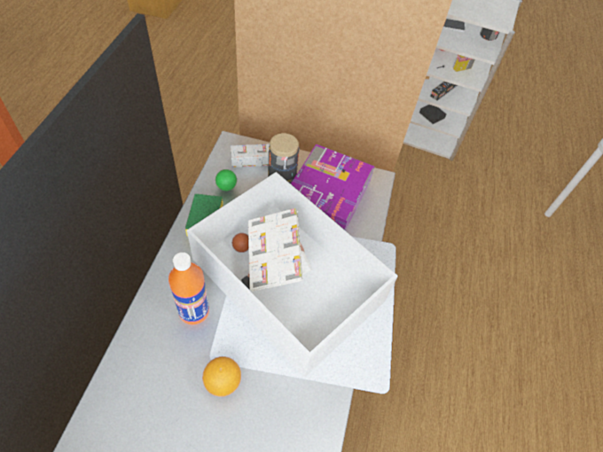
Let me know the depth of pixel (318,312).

Approx. 42.1 inches.

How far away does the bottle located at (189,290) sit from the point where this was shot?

Approx. 35.9 inches.

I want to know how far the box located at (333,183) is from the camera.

Approx. 47.8 inches.

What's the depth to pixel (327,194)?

Approx. 47.0 inches.

